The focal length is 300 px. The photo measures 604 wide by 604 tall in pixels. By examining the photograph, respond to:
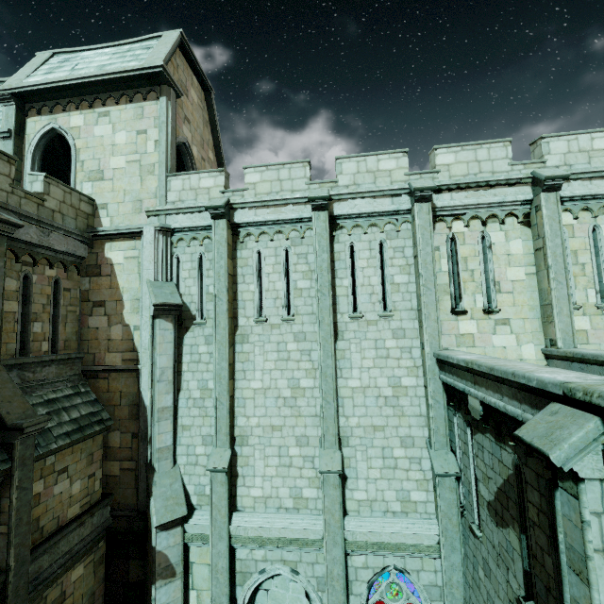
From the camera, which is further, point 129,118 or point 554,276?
point 129,118

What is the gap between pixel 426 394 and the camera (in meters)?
9.16

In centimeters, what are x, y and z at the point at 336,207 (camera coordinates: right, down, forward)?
(115, -317, 1011)

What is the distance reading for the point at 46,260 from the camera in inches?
377

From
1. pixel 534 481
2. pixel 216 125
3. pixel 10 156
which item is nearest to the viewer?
pixel 534 481

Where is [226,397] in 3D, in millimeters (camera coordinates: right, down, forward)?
(-2389, 3050, 9617)

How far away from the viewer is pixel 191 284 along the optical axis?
10.7 m

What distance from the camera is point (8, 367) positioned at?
822 centimetres

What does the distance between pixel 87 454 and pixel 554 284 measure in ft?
48.9

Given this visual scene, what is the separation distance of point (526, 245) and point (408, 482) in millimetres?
8142

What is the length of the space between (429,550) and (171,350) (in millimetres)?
9646

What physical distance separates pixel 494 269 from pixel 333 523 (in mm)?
9046

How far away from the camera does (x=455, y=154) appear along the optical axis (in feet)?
32.1

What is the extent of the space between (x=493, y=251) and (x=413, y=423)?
5.95m

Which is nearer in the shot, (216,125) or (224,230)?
(224,230)

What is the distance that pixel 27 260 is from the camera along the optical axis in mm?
8992

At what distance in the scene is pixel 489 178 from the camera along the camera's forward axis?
942cm

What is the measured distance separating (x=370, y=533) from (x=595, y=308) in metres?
9.45

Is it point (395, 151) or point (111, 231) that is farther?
point (111, 231)

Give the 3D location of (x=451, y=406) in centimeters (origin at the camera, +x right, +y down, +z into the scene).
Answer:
(432, 301, 872)

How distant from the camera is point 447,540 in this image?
27.1 ft

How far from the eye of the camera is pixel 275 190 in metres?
10.4

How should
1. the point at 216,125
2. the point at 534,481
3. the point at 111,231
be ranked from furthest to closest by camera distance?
the point at 216,125, the point at 111,231, the point at 534,481
